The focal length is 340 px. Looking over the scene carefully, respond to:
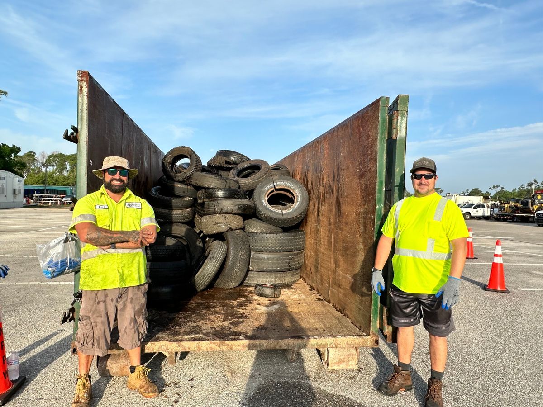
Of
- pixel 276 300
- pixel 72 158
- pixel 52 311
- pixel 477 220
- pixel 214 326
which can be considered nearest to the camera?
pixel 214 326

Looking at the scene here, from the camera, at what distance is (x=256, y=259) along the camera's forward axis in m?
4.79

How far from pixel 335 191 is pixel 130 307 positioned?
2452mm

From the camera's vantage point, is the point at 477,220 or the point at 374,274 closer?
the point at 374,274

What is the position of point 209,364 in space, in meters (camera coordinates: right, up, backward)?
(-0.60, -1.54, -3.31)

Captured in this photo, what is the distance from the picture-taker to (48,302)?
5254mm

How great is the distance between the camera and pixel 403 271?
2.88 metres

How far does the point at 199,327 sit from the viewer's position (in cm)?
314

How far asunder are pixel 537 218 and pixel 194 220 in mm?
29899

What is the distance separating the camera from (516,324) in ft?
15.8

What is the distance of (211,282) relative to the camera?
4.34 metres

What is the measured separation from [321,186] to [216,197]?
5.22ft

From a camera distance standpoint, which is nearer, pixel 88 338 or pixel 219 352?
pixel 88 338

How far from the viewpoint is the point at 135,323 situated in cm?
280

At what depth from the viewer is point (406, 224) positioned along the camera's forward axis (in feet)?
9.43

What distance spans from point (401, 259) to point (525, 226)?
29.3m

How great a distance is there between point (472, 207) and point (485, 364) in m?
36.3

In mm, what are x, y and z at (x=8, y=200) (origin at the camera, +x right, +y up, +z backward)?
(-26909, 301, -35281)

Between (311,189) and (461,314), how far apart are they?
9.83 ft

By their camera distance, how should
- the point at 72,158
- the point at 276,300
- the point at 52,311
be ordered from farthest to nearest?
the point at 72,158, the point at 52,311, the point at 276,300

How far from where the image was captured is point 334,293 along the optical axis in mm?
3936

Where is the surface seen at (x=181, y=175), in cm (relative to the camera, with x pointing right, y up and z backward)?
(-157, 49, -600)

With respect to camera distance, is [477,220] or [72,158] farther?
[72,158]
